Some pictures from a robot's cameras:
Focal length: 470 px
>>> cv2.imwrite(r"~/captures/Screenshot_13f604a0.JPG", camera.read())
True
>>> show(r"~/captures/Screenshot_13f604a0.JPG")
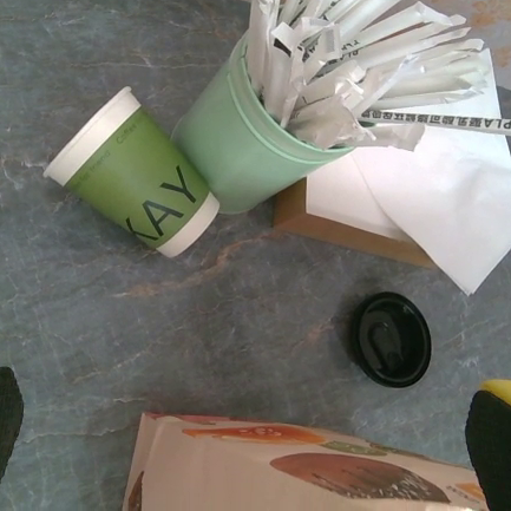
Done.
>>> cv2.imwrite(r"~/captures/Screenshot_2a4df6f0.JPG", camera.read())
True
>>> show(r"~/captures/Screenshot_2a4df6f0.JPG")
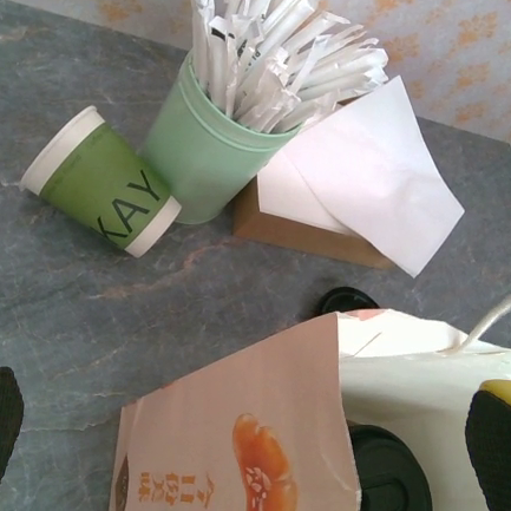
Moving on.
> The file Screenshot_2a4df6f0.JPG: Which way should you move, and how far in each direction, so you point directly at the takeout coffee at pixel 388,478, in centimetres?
9.9 centimeters right; 21.0 centimeters down
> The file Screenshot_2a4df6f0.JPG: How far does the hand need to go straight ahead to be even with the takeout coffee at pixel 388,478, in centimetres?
13.5 centimeters
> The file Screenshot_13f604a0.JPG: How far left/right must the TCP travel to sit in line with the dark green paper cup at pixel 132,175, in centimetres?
7.5 centimeters left
